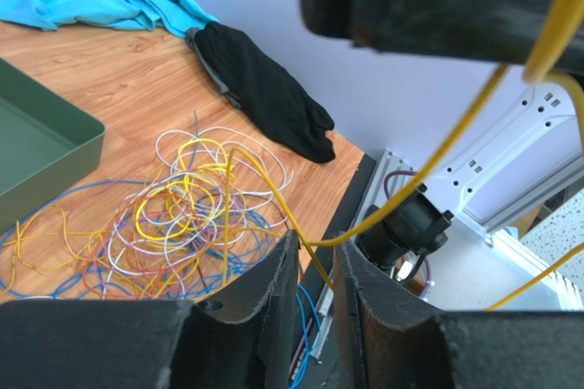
**Question:** distance gripper fingertips→the green tray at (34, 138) in millimeters?
**Answer:** approximately 407 millimetres

